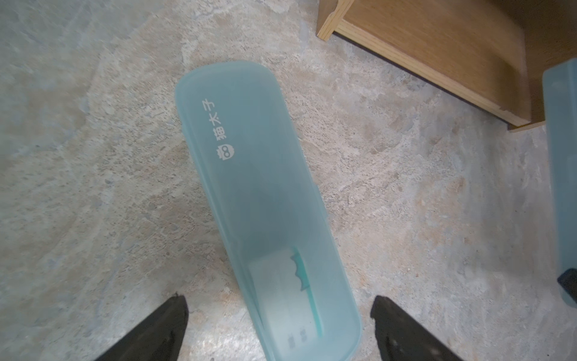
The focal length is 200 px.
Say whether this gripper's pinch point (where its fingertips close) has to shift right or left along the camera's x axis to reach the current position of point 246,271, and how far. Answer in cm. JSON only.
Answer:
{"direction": "left", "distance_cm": 2.2}

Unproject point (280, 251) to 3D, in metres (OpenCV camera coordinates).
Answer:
(0.000, 0.040, 0.137)

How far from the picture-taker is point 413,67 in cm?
20.0

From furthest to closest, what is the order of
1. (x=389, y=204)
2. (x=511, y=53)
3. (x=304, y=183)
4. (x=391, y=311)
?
1. (x=511, y=53)
2. (x=389, y=204)
3. (x=304, y=183)
4. (x=391, y=311)

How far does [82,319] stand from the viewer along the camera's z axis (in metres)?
0.11

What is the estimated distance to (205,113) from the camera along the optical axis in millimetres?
134

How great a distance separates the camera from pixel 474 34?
226mm

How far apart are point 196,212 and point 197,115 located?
60mm

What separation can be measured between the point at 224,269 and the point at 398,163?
0.19 m

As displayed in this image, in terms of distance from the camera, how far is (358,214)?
180 mm

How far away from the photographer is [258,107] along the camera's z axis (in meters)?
0.15

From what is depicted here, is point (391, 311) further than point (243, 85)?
No

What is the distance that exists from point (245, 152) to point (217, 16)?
105 mm

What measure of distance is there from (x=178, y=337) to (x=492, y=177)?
0.36 m

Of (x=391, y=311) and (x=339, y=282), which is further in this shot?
(x=339, y=282)

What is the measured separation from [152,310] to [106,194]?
7.2cm

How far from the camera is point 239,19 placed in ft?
0.53

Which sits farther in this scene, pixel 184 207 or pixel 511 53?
pixel 511 53

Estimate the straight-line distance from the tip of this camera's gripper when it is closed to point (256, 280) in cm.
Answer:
3.6

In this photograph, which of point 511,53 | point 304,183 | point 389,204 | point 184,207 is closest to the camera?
point 184,207

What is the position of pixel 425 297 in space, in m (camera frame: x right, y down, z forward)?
(0.141, 0.100, 0.196)

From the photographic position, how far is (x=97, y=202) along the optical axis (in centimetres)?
12.0

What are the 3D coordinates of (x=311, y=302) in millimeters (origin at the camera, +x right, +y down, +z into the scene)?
(21, 75, 142)

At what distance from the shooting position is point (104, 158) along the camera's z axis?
0.12 m

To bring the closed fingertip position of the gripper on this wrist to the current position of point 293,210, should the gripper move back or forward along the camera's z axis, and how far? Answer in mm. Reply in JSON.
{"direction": "forward", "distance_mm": 53}

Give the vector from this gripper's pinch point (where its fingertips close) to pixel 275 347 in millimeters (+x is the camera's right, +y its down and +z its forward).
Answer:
(-4, 44, 33)
